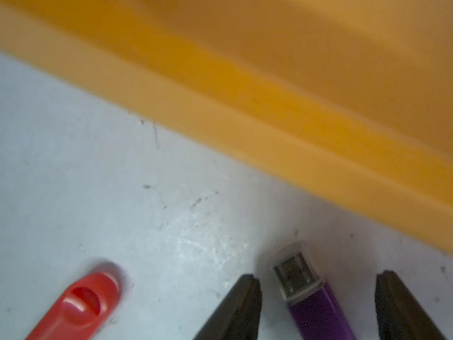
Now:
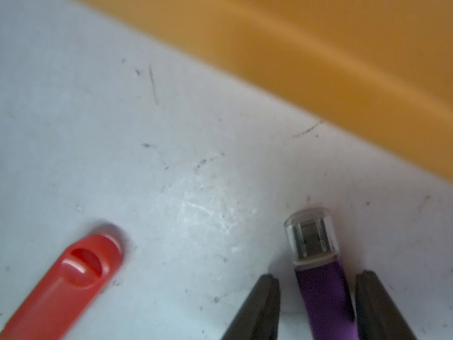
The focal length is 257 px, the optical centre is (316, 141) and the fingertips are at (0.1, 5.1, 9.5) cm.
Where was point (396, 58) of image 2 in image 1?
[371, 103]
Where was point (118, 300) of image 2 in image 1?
[114, 339]
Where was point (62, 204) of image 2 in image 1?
[65, 244]
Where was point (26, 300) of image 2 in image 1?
out of view
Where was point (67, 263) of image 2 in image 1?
[67, 302]
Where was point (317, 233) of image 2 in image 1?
[297, 266]
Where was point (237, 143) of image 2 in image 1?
[230, 182]
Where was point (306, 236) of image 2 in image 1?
[289, 273]
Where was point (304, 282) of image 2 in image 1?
[297, 313]
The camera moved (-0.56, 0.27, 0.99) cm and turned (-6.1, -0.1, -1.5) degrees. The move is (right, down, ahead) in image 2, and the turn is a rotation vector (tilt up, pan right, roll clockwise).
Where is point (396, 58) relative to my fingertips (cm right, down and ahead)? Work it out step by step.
Match in image 1: (371, 103)
Lens distortion: small
With the camera's turn undone = (371, 103) rotated by (6.1, 0.1, 1.5) degrees = (374, 76)
Disparity in x = 374 - 396 = -22 px
Pixels from centre = 374 - 316 = 58 px
Depth = (focal length * move right - pixels from centre * move ahead) / disparity = (257 * (-0.56) - 58 * 0.99) / (-22) = (-143.92 - 57.42) / (-22) = -201.34 / (-22) = 9.2 cm
Right of the camera: about 2.8 cm
Down from the camera: about -2.7 cm
From the fingertips = (right, down, depth) - fingertips = (2.8, -2.7, 9.2) - (0.1, 5.1, 9.5) = (2.7, -7.8, -0.3) cm
Would the fingertips close on that exact spot? no
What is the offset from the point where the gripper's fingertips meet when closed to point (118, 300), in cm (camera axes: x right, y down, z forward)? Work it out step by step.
Match in image 1: (114, 339)
Lens distortion: small
With the camera's turn undone = (114, 339) rotated by (6.1, 0.1, 1.5) degrees = (124, 294)
Disparity in x = 124 - 118 = 6 px, too small to triangulate
Depth by eye: about 9.7 cm
Right of the camera: about -7.5 cm
Down from the camera: about 5.6 cm
From the fingertips = (right, down, depth) - fingertips = (-7.5, 5.6, 9.7) - (0.1, 5.1, 9.5) = (-7.6, 0.5, 0.2) cm
Would the fingertips close on that exact spot? no
